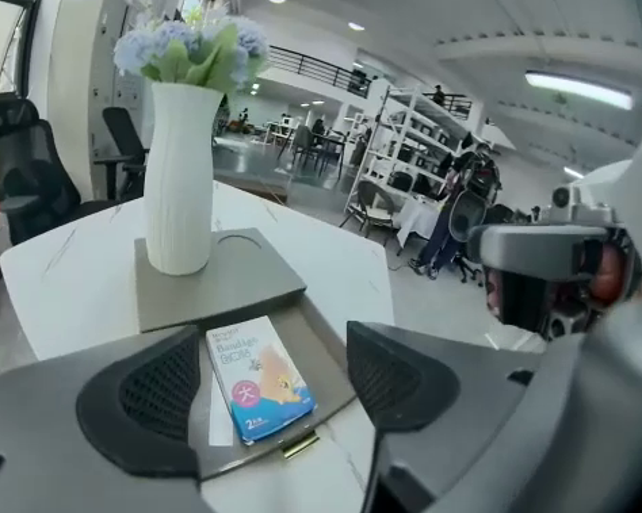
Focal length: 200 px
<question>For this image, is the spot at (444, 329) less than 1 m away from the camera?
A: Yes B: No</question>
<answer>B</answer>
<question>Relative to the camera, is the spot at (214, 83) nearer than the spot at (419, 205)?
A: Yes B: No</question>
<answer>A</answer>
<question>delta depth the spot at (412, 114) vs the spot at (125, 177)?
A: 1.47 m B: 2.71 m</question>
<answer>A</answer>
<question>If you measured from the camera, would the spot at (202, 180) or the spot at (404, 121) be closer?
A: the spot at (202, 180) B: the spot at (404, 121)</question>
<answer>A</answer>
